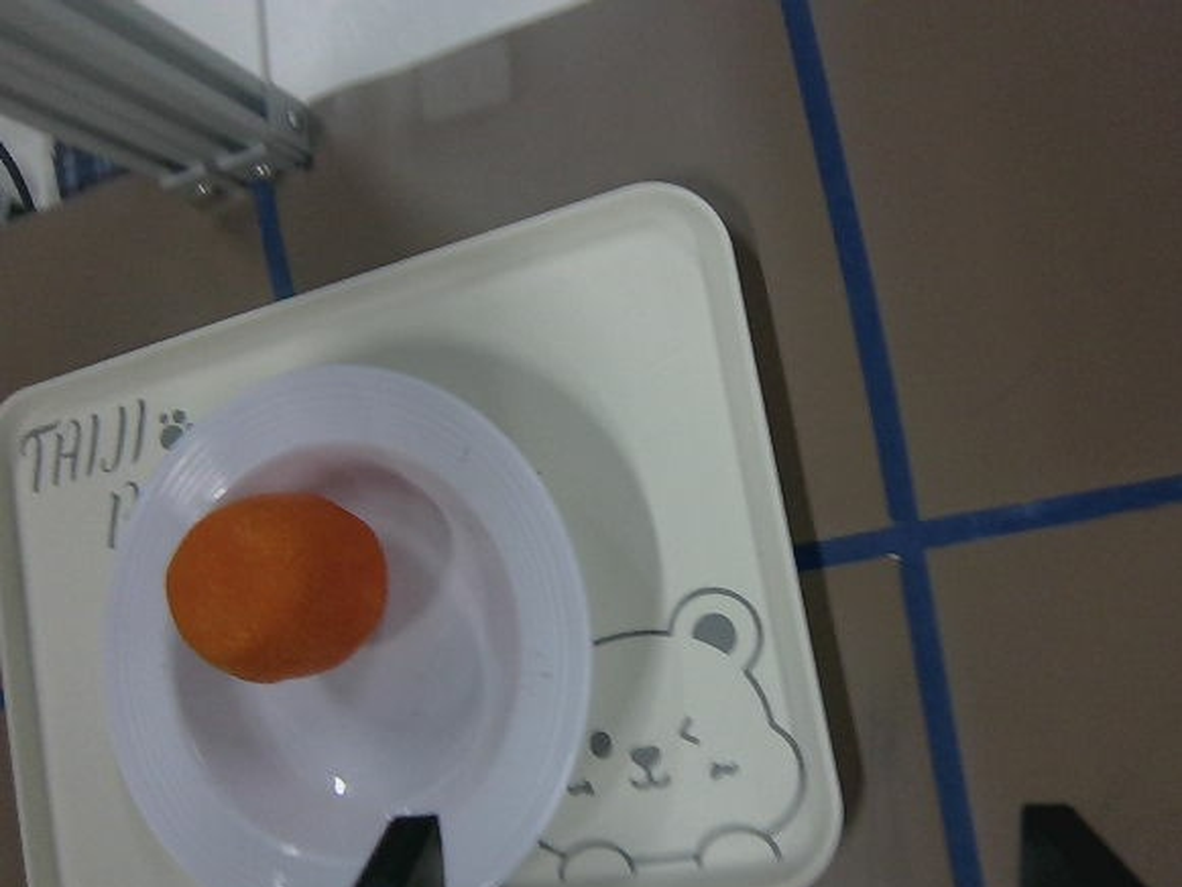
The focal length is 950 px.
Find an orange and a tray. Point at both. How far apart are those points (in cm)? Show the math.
Orange: pixel (275, 588), depth ≈ 33.4 cm
Tray: pixel (692, 387), depth ≈ 35.4 cm
Offset across the image ≈ 16.5 cm
Depth offset = 35.4 - 33.4 = 2.0 cm
Straight-line distance = √(offset across the image² + depth offset²) = √(16.5² + 2.0²) = 16.6 cm
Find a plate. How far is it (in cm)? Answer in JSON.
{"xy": [519, 670], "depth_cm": 36.1}
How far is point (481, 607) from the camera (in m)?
0.38
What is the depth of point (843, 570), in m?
0.34
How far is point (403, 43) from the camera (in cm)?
40.0
